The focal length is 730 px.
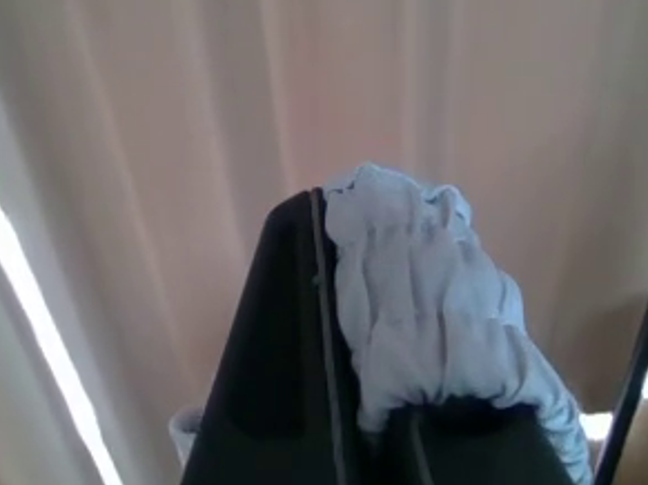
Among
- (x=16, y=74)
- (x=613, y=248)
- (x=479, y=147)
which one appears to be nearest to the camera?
(x=16, y=74)

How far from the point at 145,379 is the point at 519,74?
52.2 centimetres

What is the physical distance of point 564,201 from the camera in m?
0.897

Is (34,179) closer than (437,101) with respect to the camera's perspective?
Yes

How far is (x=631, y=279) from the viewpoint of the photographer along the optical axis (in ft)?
3.449

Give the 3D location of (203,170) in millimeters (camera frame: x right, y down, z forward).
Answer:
(-110, -66, 652)

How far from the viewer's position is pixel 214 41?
0.576 metres

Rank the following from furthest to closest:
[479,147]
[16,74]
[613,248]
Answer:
[613,248] > [479,147] > [16,74]

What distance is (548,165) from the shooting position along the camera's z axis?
85.2 centimetres

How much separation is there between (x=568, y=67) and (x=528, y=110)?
0.058m

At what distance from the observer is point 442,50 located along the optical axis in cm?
70.8

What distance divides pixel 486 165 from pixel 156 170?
37.6 centimetres

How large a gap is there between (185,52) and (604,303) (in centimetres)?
76.1

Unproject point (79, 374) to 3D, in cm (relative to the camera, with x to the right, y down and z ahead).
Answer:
(-25.4, 13.6, 73.4)

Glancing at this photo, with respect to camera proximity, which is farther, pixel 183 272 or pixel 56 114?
pixel 183 272

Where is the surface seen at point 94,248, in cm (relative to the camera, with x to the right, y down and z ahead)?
(-21.6, 0.5, 66.8)

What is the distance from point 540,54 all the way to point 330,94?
0.759 ft

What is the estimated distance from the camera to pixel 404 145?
71.4 cm

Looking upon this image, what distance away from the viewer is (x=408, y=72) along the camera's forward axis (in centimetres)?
66.6

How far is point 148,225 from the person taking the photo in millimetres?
705

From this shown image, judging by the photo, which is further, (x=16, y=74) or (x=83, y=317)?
(x=83, y=317)

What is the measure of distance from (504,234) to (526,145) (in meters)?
0.131

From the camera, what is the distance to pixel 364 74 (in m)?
0.671
